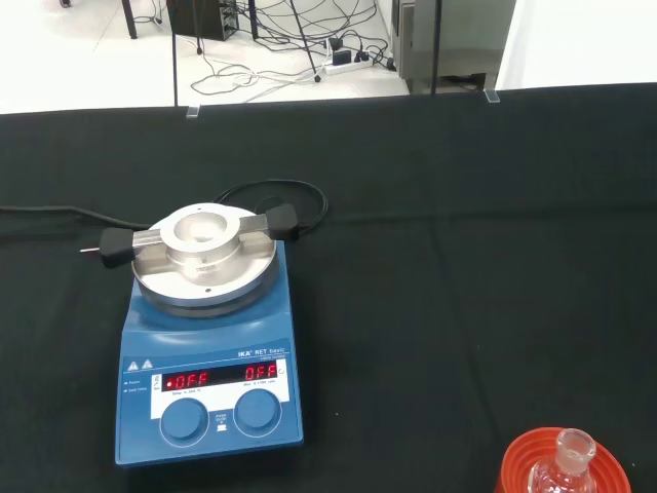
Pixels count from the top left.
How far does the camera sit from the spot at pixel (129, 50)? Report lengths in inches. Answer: 120.1 inches
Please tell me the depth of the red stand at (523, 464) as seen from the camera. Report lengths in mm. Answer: 496 millimetres
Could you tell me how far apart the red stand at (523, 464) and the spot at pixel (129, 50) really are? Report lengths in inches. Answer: 118.4 inches
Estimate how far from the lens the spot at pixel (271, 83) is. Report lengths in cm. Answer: 276.3 centimetres
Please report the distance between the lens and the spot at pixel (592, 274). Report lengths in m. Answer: 0.716 metres
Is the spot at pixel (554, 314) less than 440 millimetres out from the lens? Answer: no
